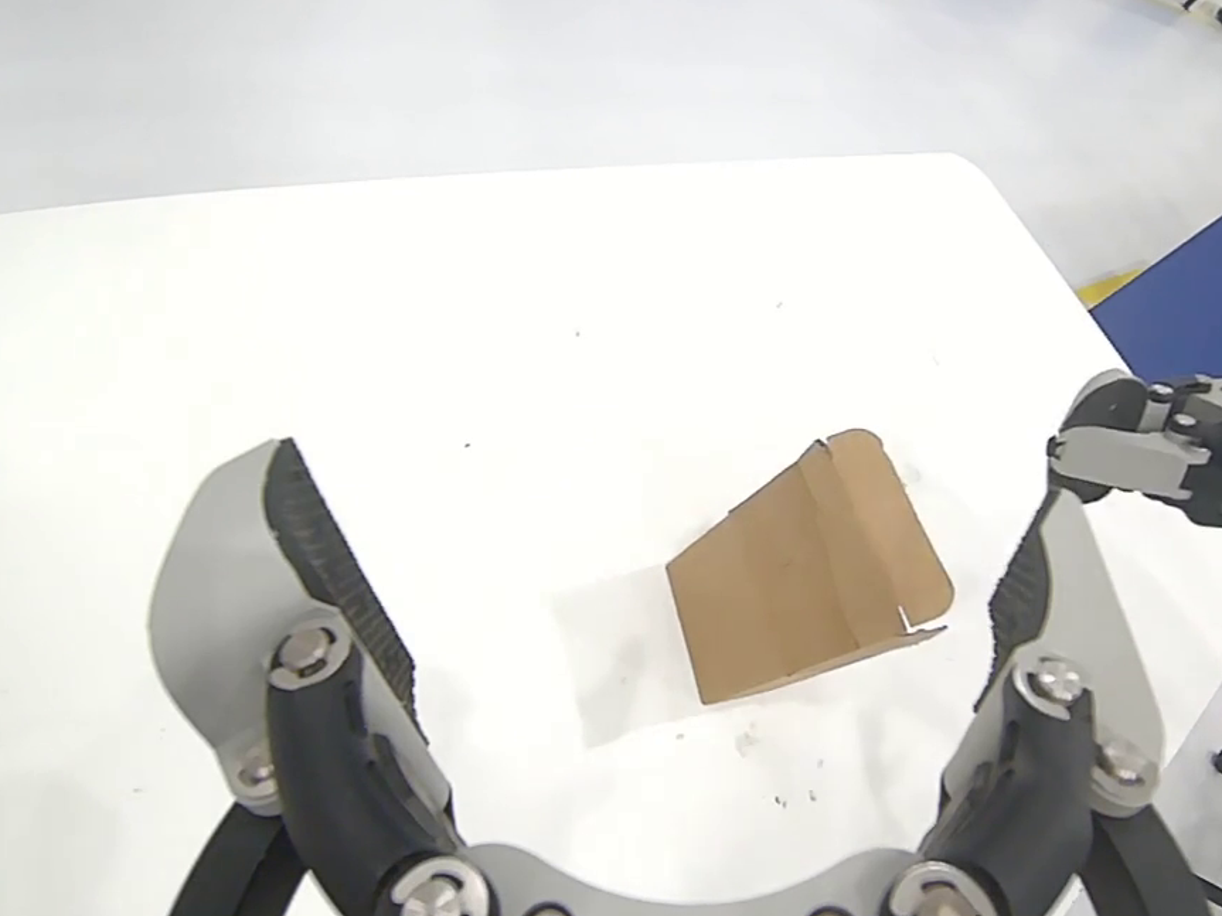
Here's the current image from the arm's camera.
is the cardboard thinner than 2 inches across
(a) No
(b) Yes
a
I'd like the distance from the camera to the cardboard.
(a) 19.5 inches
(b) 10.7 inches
b
